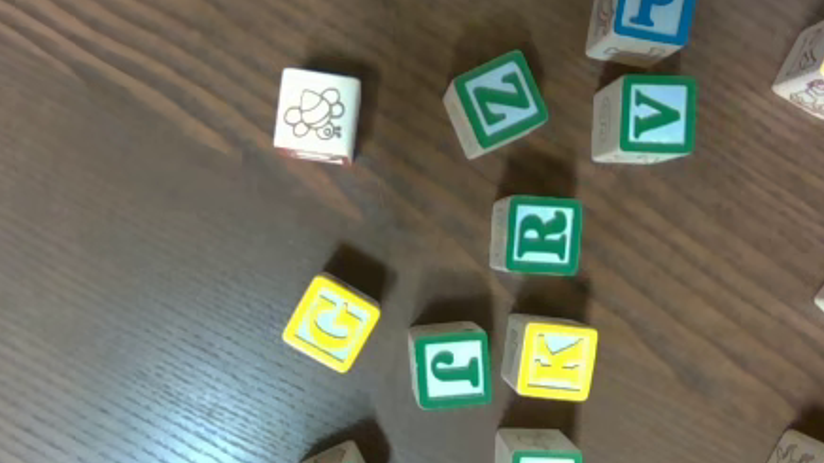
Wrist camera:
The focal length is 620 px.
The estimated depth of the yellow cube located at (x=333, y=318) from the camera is 24.5 centimetres.
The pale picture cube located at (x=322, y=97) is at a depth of 23.6 centimetres.
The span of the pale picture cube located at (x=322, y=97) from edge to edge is 3.1 centimetres.
